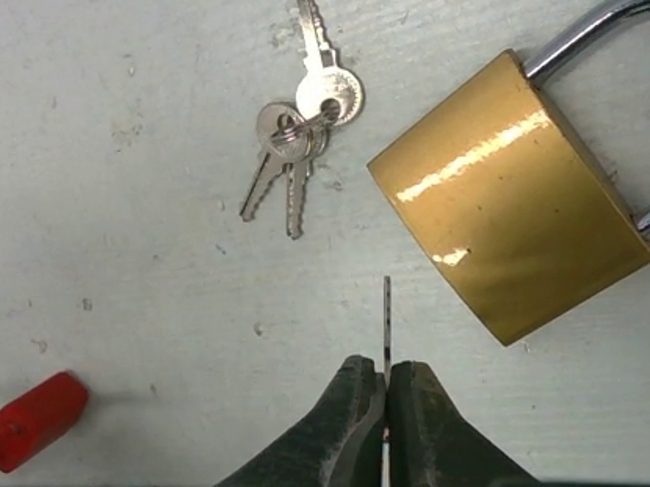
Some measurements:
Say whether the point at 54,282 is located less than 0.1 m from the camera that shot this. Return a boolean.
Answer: False
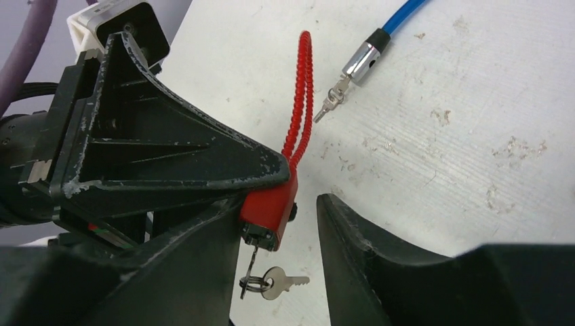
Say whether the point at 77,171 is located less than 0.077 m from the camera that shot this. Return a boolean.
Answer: False
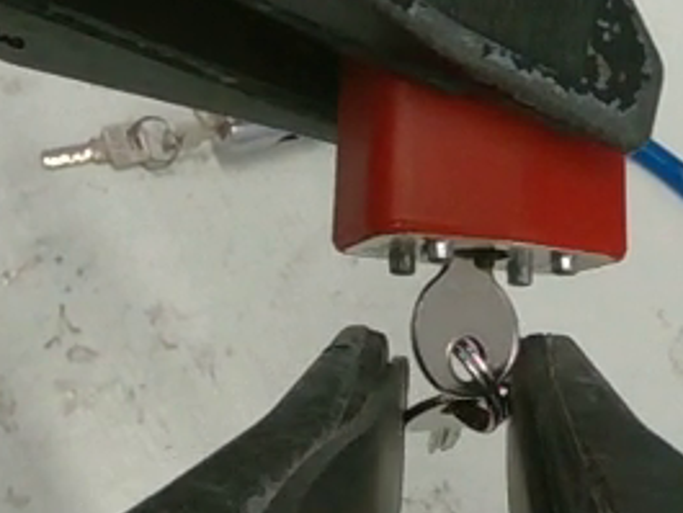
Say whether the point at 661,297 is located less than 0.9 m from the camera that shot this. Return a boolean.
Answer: True
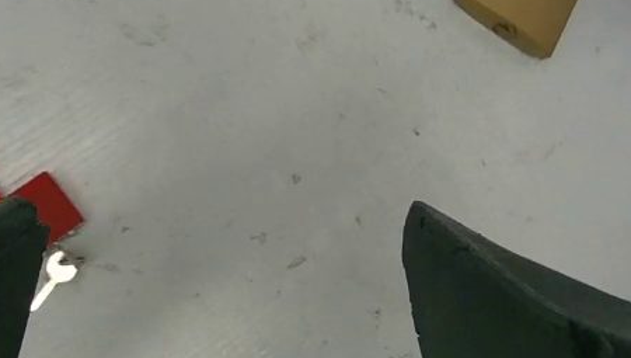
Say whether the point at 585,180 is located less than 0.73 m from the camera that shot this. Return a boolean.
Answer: True
